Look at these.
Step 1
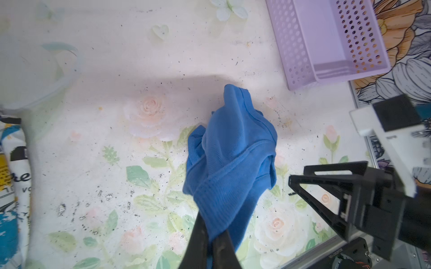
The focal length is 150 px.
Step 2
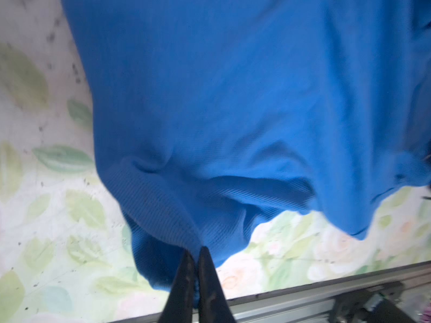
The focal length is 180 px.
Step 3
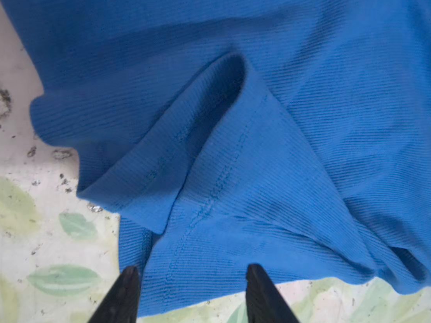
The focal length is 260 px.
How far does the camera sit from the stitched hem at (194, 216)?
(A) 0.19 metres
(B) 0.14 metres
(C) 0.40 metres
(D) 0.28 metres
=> B
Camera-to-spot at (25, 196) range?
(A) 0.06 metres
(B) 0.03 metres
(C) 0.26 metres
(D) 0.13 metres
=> D
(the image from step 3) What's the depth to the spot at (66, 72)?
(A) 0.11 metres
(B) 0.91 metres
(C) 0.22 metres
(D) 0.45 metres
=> A
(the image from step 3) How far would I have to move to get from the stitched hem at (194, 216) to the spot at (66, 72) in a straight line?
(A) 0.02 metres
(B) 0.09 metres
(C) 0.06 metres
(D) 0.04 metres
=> B
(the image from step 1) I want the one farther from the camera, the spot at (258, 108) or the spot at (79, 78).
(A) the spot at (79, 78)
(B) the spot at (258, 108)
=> B
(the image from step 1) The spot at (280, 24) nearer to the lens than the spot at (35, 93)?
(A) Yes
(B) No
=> B
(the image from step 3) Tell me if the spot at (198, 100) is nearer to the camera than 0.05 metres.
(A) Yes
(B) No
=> B
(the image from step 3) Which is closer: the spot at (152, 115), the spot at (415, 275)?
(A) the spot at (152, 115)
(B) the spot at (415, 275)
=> A
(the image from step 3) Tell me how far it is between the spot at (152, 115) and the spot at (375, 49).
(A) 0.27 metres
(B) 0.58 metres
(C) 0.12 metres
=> C
